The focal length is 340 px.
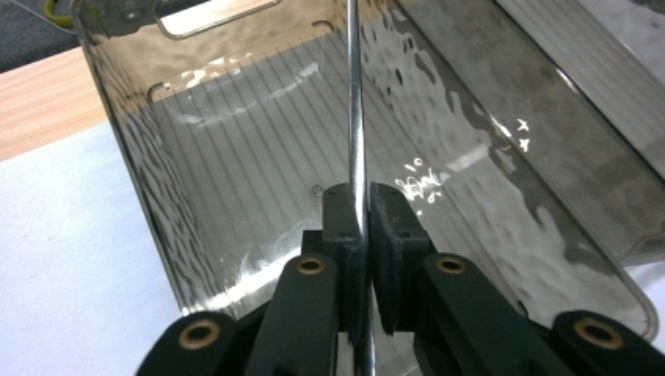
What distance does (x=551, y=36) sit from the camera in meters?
0.27

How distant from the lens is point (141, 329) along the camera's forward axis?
188 mm

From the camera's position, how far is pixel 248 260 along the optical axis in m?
0.20

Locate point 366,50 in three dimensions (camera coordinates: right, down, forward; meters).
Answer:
(0.023, -0.095, 0.234)

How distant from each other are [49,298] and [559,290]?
27.3 cm

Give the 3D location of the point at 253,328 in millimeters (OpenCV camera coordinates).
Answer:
(-14, 26, 62)

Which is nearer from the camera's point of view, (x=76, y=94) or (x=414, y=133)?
(x=414, y=133)

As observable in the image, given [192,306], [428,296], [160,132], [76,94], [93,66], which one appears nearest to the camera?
[428,296]

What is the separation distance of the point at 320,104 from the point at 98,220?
161mm

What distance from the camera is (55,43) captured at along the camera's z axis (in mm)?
1097

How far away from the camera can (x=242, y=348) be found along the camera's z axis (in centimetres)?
5.8

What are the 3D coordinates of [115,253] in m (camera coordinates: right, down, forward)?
(-0.130, 0.039, 0.202)

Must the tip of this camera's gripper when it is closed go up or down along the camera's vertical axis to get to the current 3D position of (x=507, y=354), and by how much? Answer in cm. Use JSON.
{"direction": "down", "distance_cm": 1.6}

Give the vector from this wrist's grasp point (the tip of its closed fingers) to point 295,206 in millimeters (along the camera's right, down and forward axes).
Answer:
(-33, 3, 100)

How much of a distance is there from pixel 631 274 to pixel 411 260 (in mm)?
214

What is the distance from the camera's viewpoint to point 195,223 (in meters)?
0.20

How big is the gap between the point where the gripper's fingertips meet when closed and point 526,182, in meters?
0.09

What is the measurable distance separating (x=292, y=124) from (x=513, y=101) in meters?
0.14

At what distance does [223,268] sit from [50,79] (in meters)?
0.21

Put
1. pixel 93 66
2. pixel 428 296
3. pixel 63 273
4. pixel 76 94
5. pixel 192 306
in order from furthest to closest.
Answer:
pixel 76 94 > pixel 63 273 > pixel 93 66 > pixel 192 306 > pixel 428 296

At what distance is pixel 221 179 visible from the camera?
21.8cm

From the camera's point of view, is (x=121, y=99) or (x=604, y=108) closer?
(x=121, y=99)

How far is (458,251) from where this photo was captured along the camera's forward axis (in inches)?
8.10

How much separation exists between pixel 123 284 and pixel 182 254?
0.08 m

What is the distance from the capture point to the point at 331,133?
0.23m

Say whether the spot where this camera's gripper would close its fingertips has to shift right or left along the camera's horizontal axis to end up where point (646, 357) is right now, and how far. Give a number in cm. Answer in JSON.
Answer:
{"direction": "right", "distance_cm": 3.7}

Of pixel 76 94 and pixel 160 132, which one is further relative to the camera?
pixel 76 94
